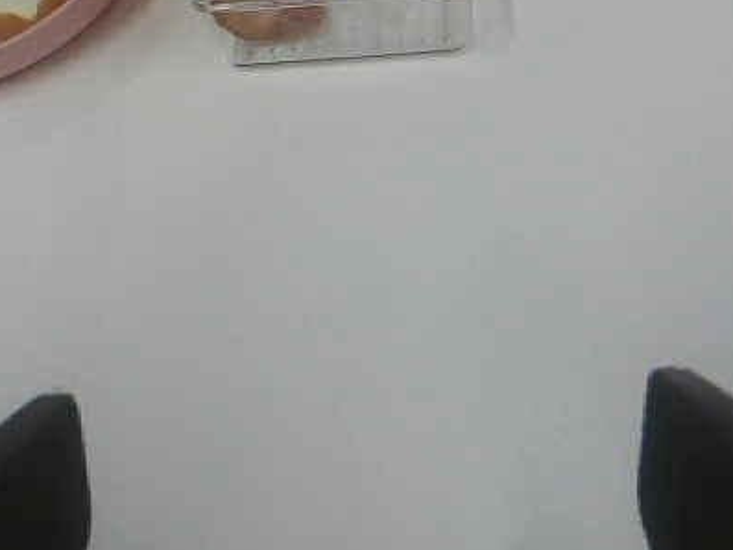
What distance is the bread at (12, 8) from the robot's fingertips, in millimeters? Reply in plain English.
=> That's about 411 millimetres.
